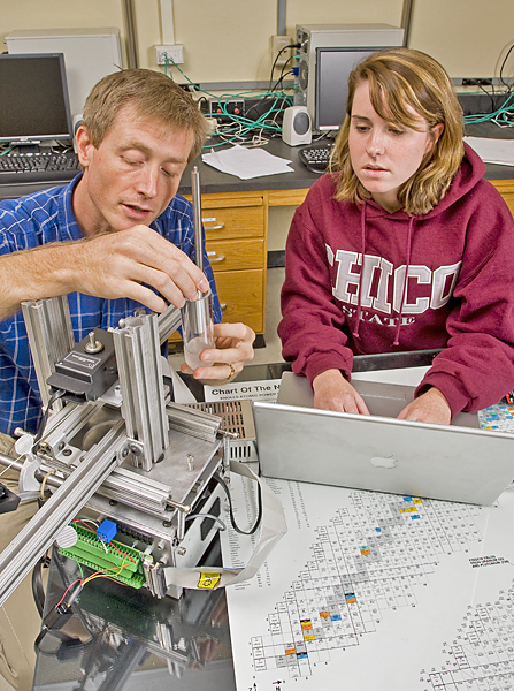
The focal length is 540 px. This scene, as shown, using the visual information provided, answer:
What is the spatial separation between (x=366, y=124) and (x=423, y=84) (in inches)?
5.5

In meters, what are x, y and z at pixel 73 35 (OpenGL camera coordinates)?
(-0.83, 1.40, -2.42)

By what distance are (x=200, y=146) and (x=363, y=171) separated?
388mm

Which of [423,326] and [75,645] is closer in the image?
[75,645]

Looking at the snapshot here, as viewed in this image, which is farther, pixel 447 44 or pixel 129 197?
pixel 447 44

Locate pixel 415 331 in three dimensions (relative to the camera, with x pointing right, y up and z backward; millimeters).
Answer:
(422, 38, -1431)

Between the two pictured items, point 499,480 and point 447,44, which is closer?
point 499,480

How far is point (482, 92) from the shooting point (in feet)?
10.2

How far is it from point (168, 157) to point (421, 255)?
648 millimetres

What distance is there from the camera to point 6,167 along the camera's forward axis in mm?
2250

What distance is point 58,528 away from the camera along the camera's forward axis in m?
0.61

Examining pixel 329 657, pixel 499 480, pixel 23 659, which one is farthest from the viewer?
pixel 23 659

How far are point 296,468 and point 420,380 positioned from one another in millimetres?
413

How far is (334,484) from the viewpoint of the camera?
0.98 metres

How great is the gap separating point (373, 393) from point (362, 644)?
0.51 meters

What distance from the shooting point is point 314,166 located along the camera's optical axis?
7.97 feet

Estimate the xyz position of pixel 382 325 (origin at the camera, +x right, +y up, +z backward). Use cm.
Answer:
(34, 5, -145)

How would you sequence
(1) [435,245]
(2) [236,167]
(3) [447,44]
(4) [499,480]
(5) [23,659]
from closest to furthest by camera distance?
1. (4) [499,480]
2. (5) [23,659]
3. (1) [435,245]
4. (2) [236,167]
5. (3) [447,44]

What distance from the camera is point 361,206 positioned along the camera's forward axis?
4.47 ft

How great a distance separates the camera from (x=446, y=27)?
9.66ft

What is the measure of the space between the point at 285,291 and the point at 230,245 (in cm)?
111

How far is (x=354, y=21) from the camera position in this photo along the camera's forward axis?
291 centimetres

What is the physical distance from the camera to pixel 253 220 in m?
2.45
